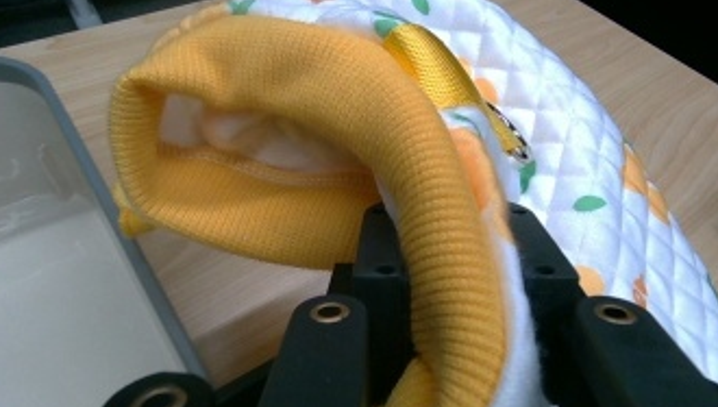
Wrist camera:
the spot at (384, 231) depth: 9.2 cm
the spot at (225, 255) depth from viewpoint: 27.4 cm
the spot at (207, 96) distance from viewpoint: 10.0 cm
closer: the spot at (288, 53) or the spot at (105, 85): the spot at (288, 53)
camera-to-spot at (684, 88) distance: 40.5 cm
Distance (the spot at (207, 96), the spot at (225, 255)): 18.6 cm
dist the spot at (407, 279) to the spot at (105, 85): 35.1 cm
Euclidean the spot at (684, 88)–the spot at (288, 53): 44.5 cm
